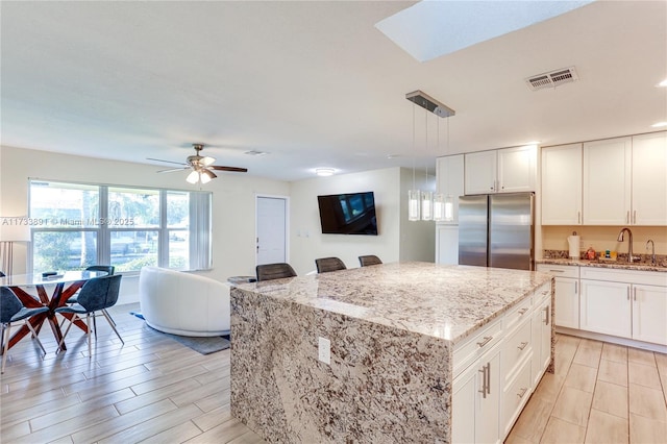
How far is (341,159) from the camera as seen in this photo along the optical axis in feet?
17.5

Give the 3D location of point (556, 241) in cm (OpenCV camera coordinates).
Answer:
(317, 27, 465)

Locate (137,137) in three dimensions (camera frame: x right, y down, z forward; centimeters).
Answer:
(-236, -102, 392)

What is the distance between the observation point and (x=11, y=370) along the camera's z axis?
3.01 metres

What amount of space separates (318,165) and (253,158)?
45.0 inches

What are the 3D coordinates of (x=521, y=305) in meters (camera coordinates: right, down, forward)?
(1.31, 0.58, 2.27)

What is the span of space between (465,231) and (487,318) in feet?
10.7

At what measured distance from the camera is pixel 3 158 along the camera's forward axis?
446cm

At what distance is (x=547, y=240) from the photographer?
4707mm

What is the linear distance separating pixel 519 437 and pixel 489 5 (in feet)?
8.66

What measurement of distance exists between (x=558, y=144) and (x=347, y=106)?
3.08 m

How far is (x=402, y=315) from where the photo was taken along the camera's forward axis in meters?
1.67

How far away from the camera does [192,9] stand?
1583mm

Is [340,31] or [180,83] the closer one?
[340,31]

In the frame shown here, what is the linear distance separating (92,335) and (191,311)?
1.37m

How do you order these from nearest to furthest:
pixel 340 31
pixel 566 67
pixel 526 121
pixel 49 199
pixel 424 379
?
pixel 424 379 < pixel 340 31 < pixel 566 67 < pixel 526 121 < pixel 49 199

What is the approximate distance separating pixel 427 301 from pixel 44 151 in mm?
5726

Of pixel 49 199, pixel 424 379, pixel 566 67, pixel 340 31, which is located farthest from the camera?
pixel 49 199

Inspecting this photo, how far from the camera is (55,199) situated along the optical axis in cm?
499

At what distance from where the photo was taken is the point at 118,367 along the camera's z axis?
3111mm

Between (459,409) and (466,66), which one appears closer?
(459,409)

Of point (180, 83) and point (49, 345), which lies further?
point (49, 345)

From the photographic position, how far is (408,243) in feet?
20.4
